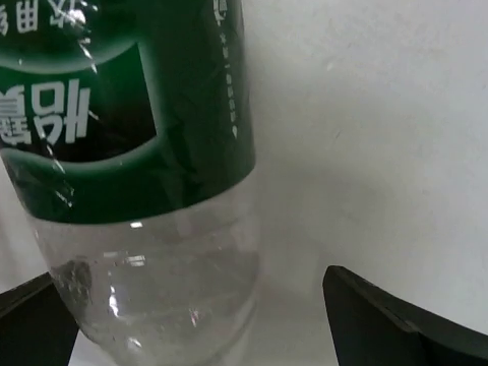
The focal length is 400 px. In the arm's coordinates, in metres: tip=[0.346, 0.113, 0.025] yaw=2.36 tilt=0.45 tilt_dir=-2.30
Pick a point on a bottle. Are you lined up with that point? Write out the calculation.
Bottle: pixel (112, 82)
Where the gripper would land: (207, 260)
Offset right in the picture ≈ -0.012 m
Offset up in the picture ≈ 0.072 m
Picture right, in the arm's axes = (cos(yaw), sin(yaw)) = (cos(2.36), sin(2.36)) = (-0.710, 0.704)
Picture up, in the arm's axes = (-sin(yaw), cos(yaw)) = (-0.704, -0.710)
Move = offset right × picture right + offset up × picture up = -0.012 × (-0.710, 0.704) + 0.072 × (-0.704, -0.710) = (-0.042, -0.060) m
New position = tip + move = (0.346, 0.113) + (-0.042, -0.060) = (0.304, 0.053) m
Length of the move = √((-0.042)² + (-0.060)²) = 0.073 m
Lined up (within 0.02 m)? 0.073 ≥ 0.02, so no
